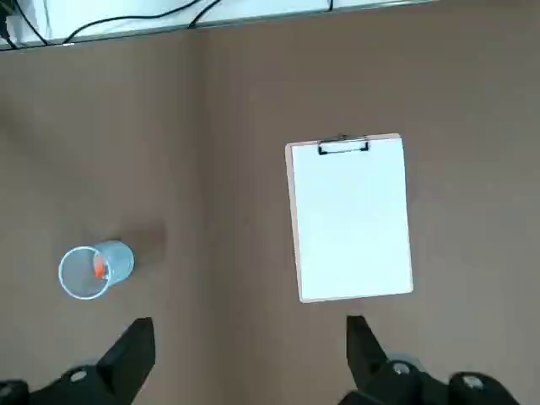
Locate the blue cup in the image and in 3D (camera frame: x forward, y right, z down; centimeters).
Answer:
(95, 270), at (59.4, -32.0, 12.2)

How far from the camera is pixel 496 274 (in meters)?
0.630

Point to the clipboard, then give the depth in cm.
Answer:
[350, 218], 63.0 cm

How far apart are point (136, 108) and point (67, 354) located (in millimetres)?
507

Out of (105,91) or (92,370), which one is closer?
(92,370)

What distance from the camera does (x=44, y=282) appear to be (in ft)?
2.103

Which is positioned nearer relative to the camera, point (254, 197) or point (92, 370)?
point (92, 370)

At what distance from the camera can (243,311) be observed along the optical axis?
2.092 ft

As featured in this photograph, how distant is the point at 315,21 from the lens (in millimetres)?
623

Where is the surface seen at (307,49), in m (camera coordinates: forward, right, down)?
(0.624, 0.070, -0.297)

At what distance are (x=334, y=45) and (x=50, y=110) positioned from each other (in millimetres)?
566

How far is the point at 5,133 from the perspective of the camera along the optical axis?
24.99 inches

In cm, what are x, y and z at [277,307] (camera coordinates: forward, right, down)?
(63.7, 1.2, 20.2)

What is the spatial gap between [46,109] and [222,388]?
64.8cm

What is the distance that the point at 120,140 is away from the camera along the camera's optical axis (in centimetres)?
63.2

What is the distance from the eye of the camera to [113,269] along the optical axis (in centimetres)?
55.7

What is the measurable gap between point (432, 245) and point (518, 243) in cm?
16.7

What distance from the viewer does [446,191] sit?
0.627 metres

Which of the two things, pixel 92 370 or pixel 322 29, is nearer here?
pixel 92 370
